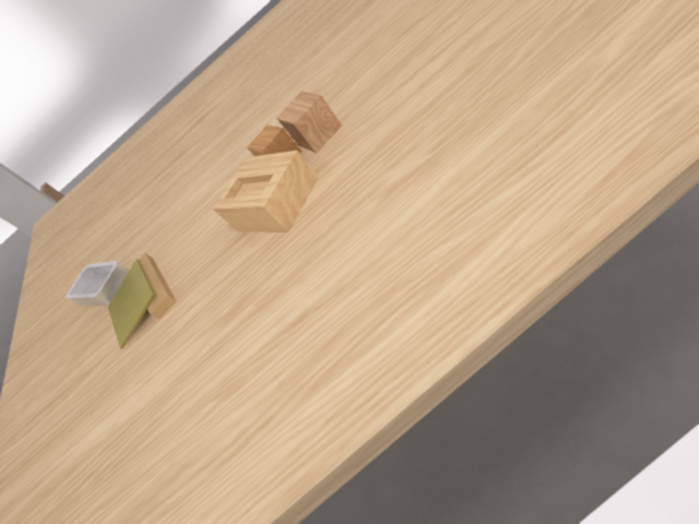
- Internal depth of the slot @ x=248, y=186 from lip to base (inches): 0.5
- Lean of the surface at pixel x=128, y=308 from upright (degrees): 76
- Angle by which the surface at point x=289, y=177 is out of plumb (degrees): 0
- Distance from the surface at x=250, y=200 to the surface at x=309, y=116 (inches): 5.6
